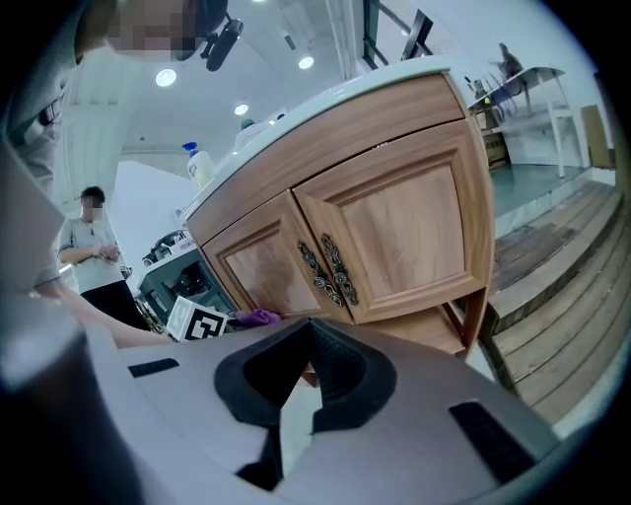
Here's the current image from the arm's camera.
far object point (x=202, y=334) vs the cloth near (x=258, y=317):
The cloth near (x=258, y=317)
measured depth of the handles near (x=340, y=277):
24.0 cm
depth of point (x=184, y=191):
308.6 cm
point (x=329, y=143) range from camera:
17.4 cm
